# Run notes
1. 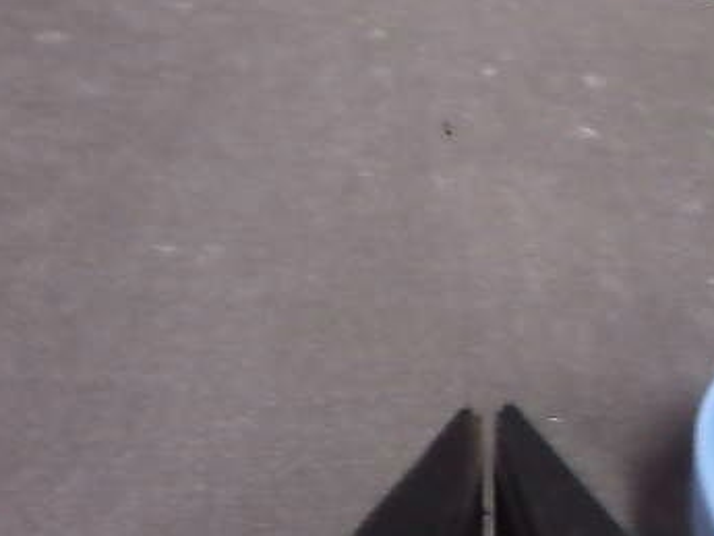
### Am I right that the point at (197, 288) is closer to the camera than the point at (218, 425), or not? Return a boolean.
False

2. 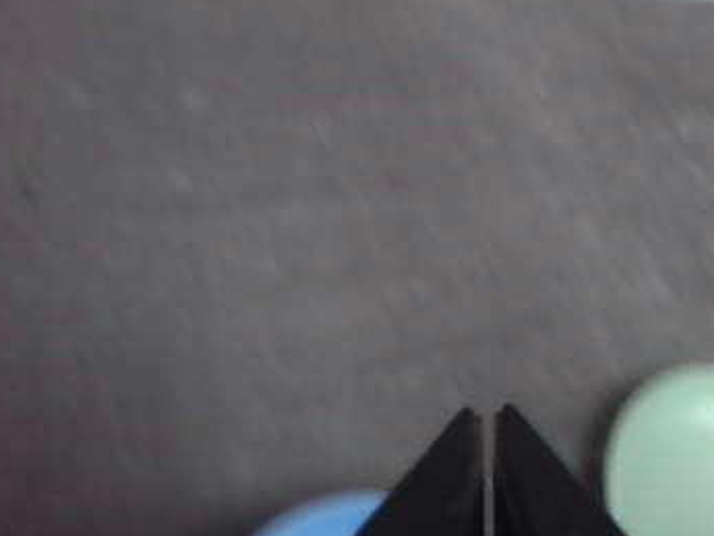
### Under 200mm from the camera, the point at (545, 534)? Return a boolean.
True

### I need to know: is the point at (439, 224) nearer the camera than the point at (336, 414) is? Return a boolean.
False

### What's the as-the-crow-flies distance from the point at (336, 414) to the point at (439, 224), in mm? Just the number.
160

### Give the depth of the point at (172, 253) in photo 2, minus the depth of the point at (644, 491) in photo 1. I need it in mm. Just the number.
232

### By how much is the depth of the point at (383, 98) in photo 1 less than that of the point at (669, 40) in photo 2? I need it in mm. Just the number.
317

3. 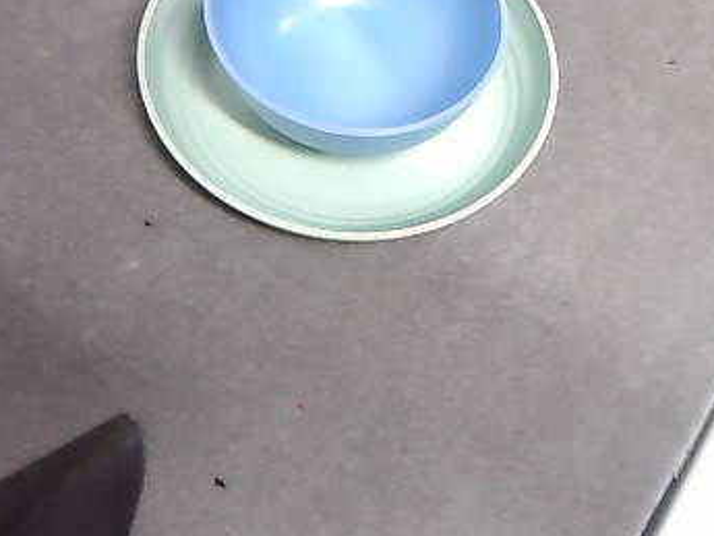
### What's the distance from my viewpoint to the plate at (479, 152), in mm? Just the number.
460

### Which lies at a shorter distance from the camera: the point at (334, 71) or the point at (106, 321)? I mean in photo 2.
point at (106, 321)

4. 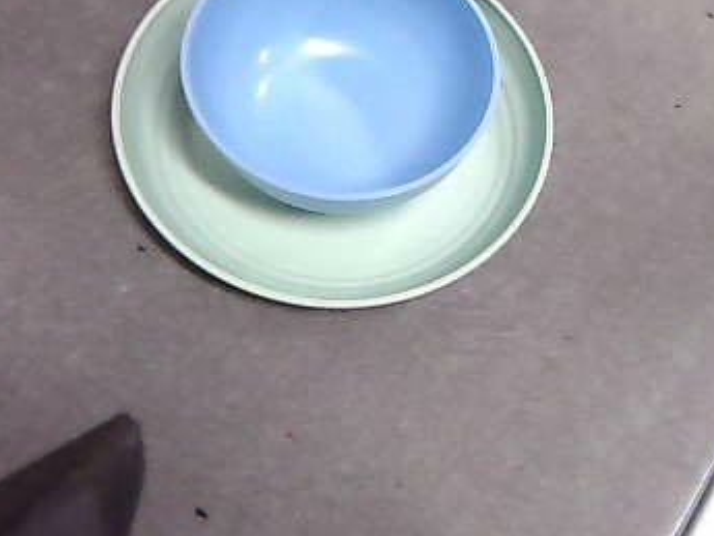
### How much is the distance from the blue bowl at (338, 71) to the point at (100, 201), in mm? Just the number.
132

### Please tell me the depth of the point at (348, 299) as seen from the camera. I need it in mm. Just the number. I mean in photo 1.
359

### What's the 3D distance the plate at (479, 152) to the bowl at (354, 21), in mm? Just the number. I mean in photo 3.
97

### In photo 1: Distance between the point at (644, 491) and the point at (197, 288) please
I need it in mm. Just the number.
174

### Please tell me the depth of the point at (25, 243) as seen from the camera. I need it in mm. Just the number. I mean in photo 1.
374

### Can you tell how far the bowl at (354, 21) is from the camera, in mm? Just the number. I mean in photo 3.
486

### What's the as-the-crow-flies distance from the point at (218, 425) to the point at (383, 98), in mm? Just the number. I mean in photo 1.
254

